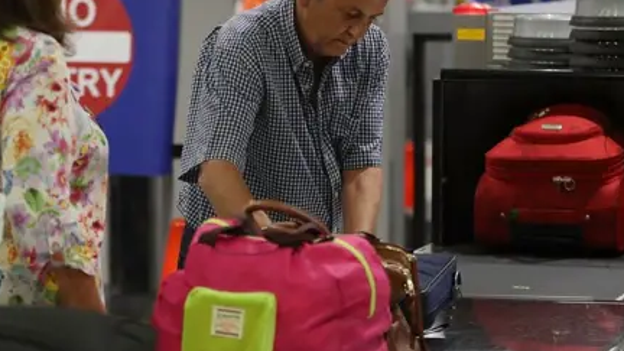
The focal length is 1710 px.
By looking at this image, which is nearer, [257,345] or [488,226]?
[257,345]

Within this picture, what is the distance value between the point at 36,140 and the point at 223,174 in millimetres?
855

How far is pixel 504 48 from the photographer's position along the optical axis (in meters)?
4.74

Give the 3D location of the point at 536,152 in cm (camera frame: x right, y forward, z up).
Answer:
(53, 400, 5)

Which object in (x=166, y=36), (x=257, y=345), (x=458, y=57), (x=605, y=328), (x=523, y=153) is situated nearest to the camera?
(x=257, y=345)

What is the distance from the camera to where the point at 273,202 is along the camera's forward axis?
2.72m

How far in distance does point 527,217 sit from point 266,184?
2.26 ft

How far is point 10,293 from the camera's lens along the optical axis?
9.17ft

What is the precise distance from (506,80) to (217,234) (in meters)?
1.70

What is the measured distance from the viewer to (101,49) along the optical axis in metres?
5.92

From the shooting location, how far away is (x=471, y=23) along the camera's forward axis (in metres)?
4.74

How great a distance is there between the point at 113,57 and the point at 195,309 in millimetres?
3365

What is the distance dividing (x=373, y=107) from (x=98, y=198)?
3.61 feet

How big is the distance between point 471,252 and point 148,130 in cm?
199

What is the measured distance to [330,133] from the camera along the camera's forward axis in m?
3.79

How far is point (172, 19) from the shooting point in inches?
231

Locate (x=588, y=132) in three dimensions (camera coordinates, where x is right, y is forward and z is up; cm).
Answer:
(65, 400, 10)

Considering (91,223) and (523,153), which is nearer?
(91,223)

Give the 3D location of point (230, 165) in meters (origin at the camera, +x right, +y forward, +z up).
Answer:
(-0.17, 3.50, 0.02)

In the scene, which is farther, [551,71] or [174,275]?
[551,71]

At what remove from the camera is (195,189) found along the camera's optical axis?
3.76 metres

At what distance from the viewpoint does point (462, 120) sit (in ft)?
14.0

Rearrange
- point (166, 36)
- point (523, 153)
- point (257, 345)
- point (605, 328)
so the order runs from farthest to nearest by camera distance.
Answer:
point (166, 36) > point (523, 153) > point (605, 328) > point (257, 345)
